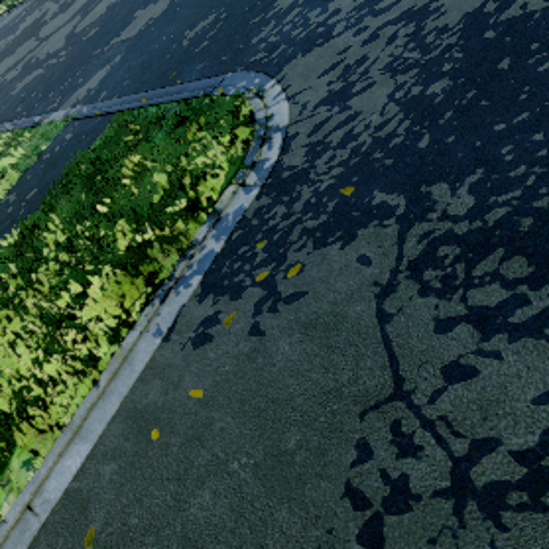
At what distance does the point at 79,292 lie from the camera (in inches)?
190

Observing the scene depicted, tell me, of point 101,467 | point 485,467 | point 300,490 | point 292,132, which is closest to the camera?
point 485,467

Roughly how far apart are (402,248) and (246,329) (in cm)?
94

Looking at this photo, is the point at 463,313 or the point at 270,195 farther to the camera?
the point at 270,195

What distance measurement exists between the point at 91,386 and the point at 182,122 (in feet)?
9.11

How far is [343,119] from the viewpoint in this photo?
14.4 feet

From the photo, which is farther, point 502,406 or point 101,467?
point 101,467

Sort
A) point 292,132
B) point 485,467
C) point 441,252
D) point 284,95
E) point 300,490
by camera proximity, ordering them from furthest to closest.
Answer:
1. point 284,95
2. point 292,132
3. point 441,252
4. point 300,490
5. point 485,467

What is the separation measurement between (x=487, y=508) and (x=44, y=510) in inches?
92.2

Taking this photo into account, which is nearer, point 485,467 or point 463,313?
point 485,467

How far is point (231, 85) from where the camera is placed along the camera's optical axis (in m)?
5.73

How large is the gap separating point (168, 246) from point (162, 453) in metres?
1.50

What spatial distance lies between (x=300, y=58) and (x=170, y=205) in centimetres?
175

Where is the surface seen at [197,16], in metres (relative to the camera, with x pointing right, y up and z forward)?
(-0.98, 3.27, 7.59)

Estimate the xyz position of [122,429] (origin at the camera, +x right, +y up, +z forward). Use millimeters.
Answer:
(-886, -874, 3622)

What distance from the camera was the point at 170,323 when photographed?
13.1ft

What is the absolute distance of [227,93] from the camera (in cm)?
563

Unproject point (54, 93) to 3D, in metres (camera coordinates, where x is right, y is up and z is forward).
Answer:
(-3.46, 2.84, 9.18)

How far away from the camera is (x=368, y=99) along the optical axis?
439 centimetres

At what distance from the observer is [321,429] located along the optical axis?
2964mm

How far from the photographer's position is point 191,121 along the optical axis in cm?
559

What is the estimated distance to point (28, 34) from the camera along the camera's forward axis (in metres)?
14.1

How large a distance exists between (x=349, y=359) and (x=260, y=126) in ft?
7.85
